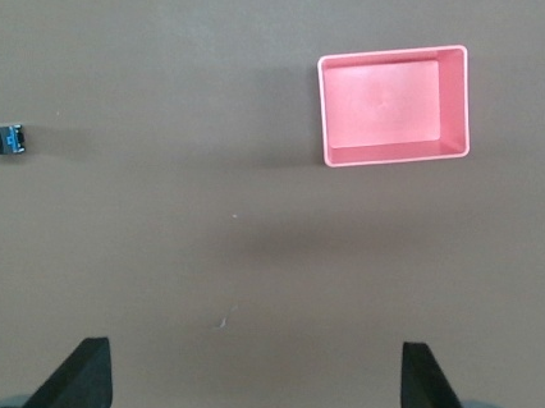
In camera coordinates, the pink box at pixel (392, 109) has a depth of 54.2 cm.
The point at (96, 237) sits 59.4 cm from the camera.
The point at (520, 302) sits 59.1 cm from the camera.
Of the point at (49, 362) and the point at (517, 152), the one nearer the lens is the point at (517, 152).
The point at (522, 63) has a depth from the camera of 52.5 cm.
